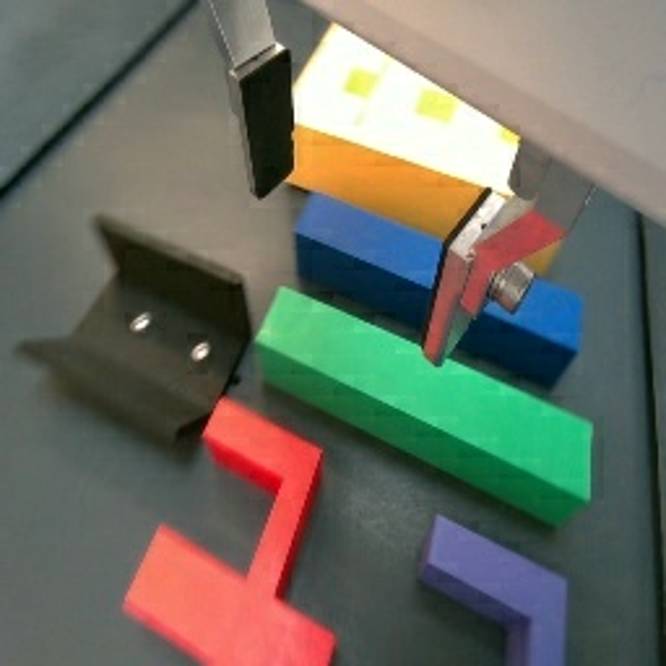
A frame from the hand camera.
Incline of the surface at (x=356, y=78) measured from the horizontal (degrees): 1
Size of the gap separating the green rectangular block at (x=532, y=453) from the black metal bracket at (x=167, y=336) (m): 0.018
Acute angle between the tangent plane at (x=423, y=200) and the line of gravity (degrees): 3
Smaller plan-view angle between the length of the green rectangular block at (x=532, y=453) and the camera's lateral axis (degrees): 22
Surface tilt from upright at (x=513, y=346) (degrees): 1
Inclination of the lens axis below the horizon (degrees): 55
